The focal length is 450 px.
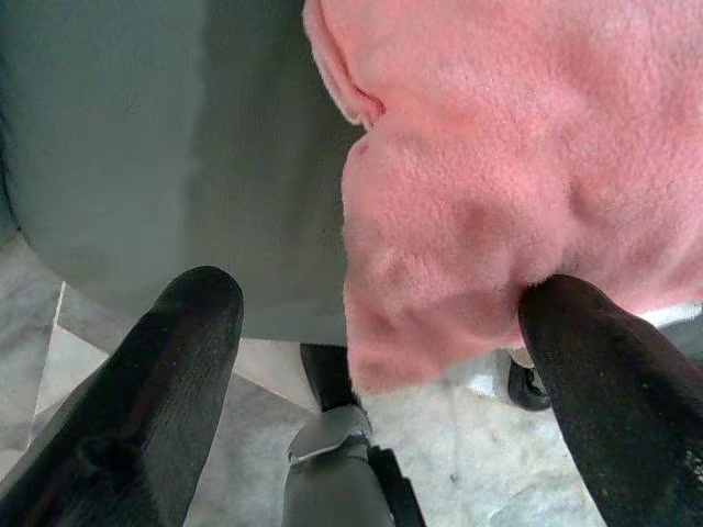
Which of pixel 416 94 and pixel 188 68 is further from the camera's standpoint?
pixel 188 68

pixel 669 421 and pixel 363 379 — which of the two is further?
pixel 363 379

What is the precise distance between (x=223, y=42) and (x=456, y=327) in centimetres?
12.5

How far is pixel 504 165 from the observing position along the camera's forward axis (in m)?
0.082

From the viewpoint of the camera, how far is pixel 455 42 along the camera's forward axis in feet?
0.261

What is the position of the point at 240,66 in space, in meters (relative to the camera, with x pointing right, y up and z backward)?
(-0.040, 0.068, -0.155)

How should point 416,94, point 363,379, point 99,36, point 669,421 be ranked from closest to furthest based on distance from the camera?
point 669,421 < point 416,94 < point 363,379 < point 99,36

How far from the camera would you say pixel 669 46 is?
7.2 cm

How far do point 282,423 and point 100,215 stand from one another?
21.95 inches

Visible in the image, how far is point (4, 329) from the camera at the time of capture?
66.2 cm

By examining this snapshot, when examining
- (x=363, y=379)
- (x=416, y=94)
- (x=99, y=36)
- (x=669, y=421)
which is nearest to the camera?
(x=669, y=421)

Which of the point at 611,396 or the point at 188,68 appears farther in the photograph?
the point at 188,68

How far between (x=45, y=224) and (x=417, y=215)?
162 millimetres

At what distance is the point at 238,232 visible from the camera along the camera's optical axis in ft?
0.552

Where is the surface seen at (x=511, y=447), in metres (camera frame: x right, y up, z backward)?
(0.234, -0.281, -0.676)

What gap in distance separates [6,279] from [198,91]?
0.683 m

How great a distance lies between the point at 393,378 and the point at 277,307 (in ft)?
0.276

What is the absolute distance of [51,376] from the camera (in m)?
0.668

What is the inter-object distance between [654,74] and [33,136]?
0.189 m

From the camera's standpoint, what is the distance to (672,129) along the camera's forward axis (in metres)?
0.079

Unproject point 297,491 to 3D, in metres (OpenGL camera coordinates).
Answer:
(-0.043, -0.166, -0.324)

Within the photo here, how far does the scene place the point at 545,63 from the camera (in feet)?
0.255

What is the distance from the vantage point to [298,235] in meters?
0.170
